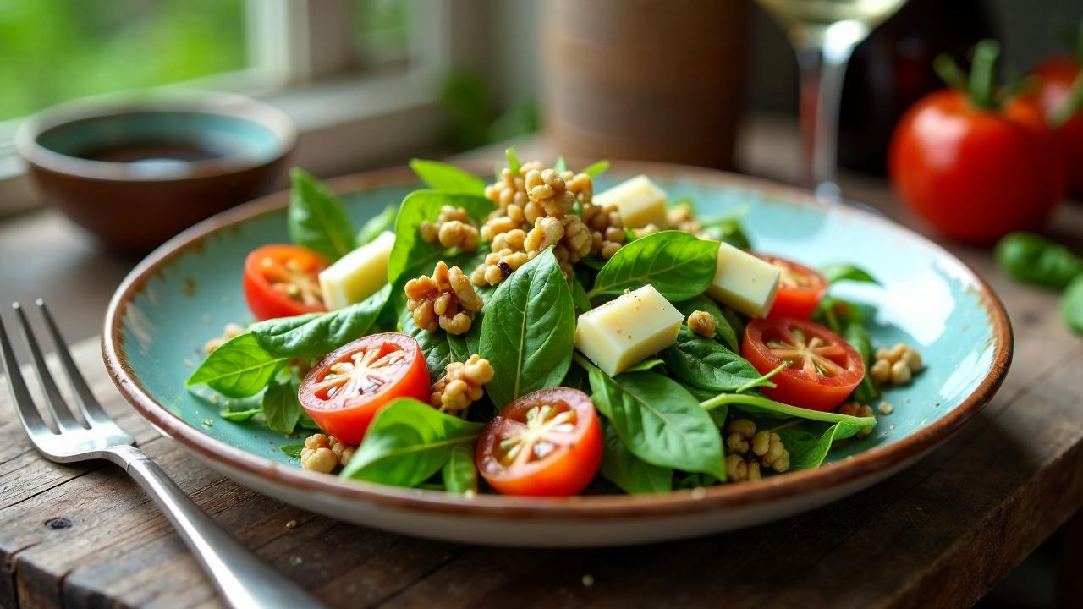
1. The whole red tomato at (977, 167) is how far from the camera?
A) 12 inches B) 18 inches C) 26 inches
C)
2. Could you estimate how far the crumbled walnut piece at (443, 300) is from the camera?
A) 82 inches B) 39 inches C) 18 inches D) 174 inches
C)
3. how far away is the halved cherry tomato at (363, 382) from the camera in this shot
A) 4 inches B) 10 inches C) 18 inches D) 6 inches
C)
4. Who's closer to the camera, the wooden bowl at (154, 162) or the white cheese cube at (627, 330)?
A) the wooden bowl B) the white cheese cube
B)
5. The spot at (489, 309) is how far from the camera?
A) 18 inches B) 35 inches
A)
